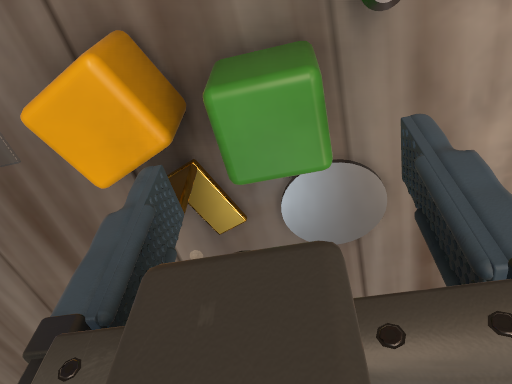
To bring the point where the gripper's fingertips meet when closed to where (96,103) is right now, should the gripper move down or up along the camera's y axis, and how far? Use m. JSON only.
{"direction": "up", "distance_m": 0.031}

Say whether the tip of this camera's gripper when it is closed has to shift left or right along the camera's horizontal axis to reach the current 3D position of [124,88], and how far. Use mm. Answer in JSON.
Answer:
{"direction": "left", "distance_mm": 70}

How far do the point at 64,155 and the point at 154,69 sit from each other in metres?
0.064

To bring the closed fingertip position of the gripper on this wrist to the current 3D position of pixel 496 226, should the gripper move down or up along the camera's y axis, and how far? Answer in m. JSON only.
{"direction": "down", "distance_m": 0.017}

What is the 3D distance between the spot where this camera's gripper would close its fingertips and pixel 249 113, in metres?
0.034

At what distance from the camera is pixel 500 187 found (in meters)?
0.100

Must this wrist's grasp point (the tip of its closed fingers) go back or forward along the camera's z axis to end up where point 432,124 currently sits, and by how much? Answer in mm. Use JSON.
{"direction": "back", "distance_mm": 26}

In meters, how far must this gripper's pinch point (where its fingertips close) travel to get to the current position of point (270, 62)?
0.056

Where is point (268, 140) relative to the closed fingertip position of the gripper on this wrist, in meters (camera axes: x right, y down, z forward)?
(-0.005, -0.016, 0.023)

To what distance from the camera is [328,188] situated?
0.829 ft

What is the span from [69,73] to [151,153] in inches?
1.95

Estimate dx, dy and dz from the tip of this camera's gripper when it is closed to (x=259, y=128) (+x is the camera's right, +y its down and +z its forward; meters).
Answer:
(-0.009, -0.021, 0.020)

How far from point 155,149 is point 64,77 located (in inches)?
1.96

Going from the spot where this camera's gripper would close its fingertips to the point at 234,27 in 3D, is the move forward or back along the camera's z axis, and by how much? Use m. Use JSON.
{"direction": "forward", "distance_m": 0.041}

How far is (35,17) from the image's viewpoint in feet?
0.652

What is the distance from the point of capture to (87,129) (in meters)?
0.181

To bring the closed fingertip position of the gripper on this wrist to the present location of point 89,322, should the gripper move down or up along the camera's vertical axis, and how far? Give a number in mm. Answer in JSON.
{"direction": "down", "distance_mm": 43}

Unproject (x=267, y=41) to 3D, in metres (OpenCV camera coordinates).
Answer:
(0.006, -0.080, 0.202)

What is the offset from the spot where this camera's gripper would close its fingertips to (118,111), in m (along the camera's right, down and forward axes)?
(-0.074, -0.028, 0.017)

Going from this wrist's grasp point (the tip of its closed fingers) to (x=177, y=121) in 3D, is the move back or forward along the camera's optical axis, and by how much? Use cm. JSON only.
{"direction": "forward", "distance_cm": 4.2}
